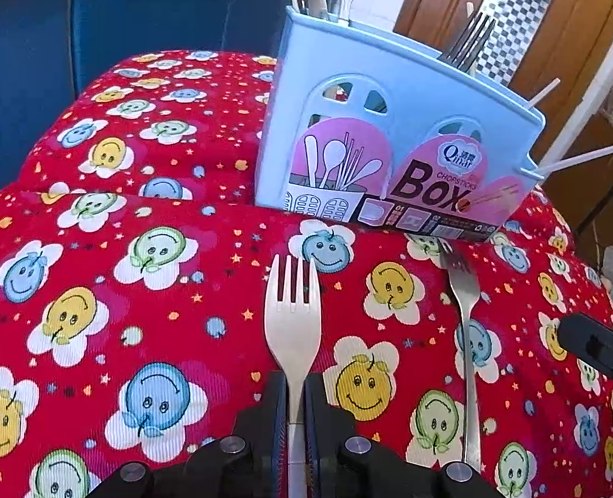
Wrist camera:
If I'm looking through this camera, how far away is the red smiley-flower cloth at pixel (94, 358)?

about 4.1 inches

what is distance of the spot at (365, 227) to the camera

about 7.7 inches

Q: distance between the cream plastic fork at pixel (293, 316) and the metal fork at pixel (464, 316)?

about 3.8 inches

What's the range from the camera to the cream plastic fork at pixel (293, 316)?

about 5.5 inches

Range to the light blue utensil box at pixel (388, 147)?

about 6.2 inches

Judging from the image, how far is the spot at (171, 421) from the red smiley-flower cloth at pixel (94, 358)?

about 1.7 inches

